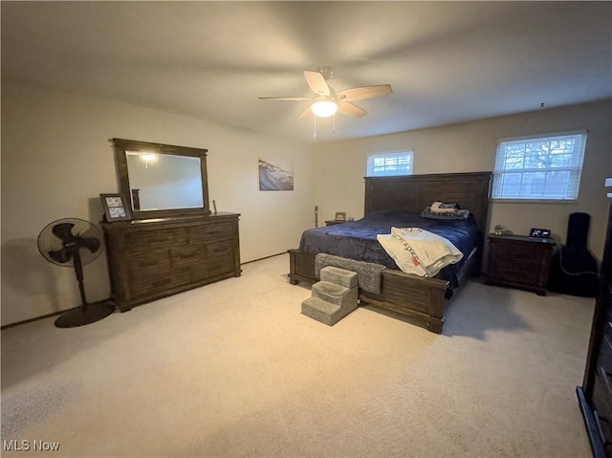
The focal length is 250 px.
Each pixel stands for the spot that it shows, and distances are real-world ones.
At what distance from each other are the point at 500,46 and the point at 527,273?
2765 millimetres

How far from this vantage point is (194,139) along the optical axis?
3.74m

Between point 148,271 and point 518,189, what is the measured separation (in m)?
5.11

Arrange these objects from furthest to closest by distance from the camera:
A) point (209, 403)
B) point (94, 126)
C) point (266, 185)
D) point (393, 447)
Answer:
point (266, 185) > point (94, 126) > point (209, 403) > point (393, 447)

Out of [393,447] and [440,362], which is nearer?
[393,447]

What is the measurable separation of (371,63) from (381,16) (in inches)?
22.9

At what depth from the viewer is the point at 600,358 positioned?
143 centimetres

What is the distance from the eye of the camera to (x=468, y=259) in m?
3.17

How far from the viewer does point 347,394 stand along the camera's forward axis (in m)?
1.66

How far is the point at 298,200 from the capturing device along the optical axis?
18.4ft

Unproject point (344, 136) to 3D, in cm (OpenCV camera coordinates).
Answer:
(76, -183, 494)

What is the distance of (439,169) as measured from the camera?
4.26m

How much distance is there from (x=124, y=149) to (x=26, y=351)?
2.22m

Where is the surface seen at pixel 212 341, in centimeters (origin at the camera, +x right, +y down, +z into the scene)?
(-84, 101, 225)

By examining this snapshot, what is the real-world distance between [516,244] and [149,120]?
506cm

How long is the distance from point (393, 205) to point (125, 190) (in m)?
4.18

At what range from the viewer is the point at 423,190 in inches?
171

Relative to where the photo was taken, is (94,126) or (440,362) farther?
(94,126)

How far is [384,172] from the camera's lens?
4957 mm

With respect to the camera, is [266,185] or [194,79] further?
[266,185]

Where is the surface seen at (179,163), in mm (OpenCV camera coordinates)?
(-1805, -940, 3572)

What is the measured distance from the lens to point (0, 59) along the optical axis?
2.01 m

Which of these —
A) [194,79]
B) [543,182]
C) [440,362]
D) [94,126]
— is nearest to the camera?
[440,362]
